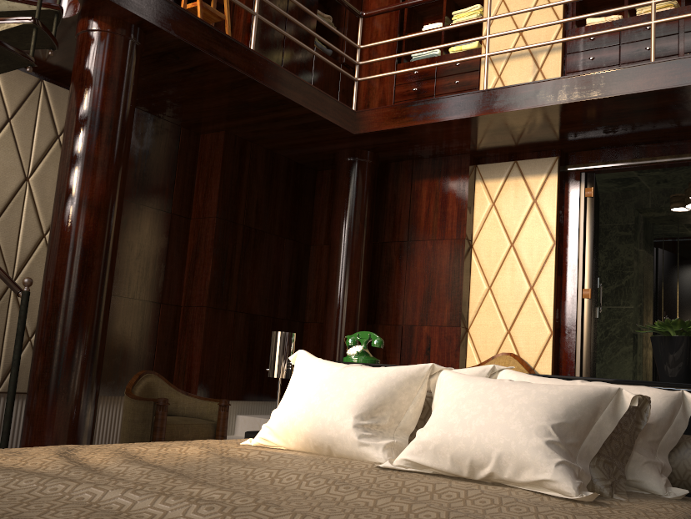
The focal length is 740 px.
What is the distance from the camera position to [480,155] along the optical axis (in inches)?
205

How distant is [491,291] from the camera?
5.02 m

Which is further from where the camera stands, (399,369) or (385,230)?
(385,230)

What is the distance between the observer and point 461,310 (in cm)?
501

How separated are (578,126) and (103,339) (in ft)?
9.81

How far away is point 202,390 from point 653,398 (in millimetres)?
3407

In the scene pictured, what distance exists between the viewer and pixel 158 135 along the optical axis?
493 cm

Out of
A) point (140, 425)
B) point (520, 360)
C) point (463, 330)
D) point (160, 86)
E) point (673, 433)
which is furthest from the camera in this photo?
point (463, 330)

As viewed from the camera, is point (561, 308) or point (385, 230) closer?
point (561, 308)

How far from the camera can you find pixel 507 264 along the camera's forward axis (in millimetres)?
4975

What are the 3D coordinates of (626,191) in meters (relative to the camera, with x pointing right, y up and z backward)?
(2.37, 0.57, -6.19)

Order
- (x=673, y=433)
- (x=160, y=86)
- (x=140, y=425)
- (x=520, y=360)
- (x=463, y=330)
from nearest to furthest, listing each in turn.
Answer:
(x=673, y=433), (x=140, y=425), (x=160, y=86), (x=520, y=360), (x=463, y=330)

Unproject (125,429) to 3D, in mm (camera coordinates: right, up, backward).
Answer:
(-1166, -899, -3941)

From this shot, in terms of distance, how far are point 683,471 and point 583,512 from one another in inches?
26.7

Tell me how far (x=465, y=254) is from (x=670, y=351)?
9.20 feet

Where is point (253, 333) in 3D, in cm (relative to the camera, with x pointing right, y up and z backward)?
(-65, -53, -528)

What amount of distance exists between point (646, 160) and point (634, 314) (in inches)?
70.1

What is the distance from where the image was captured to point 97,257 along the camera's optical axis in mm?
3401

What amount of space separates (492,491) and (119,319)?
137 inches

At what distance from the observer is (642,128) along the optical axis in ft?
14.5

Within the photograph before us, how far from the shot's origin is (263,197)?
541 cm

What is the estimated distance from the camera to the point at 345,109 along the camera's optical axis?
4.89m
